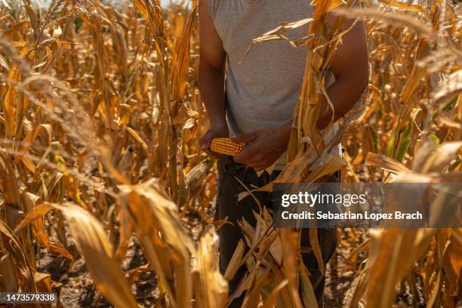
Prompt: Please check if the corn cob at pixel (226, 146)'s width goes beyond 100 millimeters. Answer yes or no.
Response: No.

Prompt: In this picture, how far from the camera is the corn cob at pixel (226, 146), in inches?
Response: Maybe 97.6 inches.

